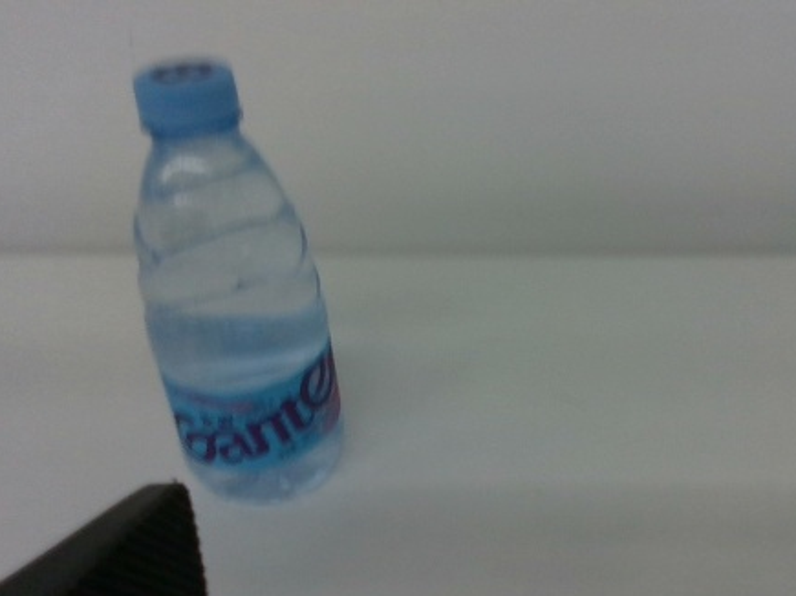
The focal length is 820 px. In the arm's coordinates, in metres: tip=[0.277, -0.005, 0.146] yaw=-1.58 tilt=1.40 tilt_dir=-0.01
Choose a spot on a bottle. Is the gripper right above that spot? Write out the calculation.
Bottle: at (273, 364)
Spot straight below the gripper: below the image
Error right in the image ≈ -0.088 m
Error up in the image ≈ 0.185 m
Image right, in the arm's axes = (cos(yaw), sin(yaw)) = (cos(-1.58), sin(-1.58)) = (-0.009, -1.000)
Image up, in the arm's axes = (-sin(yaw), cos(yaw)) = (1.000, -0.009)
Move = error right × image right + error up × image up = -0.088 × (-0.009, -1.000) + 0.185 × (1.000, -0.009) = (0.186, 0.086) m
New position = tip + move = (0.277, -0.005) + (0.186, 0.086) = (0.463, 0.081) m
Distance to move = √(0.186² + 0.086²) = 0.205 m
Lined up (within 0.02 m)? 0.205 ≥ 0.02, so no
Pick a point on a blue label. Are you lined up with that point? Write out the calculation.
Blue label: at (249, 430)
Spot straight below the gripper: below the image
Error right in the image ≈ -0.098 m
Error up in the image ≈ 0.175 m
Image right, in the arm's axes = (cos(yaw), sin(yaw)) = (cos(-1.58), sin(-1.58)) = (-0.009, -1.000)
Image up, in the arm's axes = (-sin(yaw), cos(yaw)) = (1.000, -0.009)
Move = error right × image right + error up × image up = -0.098 × (-0.009, -1.000) + 0.175 × (1.000, -0.009) = (0.176, 0.096) m
New position = tip + move = (0.277, -0.005) + (0.176, 0.096) = (0.453, 0.091) m
Distance to move = √(0.176² + 0.096²) = 0.200 m
Lined up (within 0.02 m)? 0.200 ≥ 0.02, so no
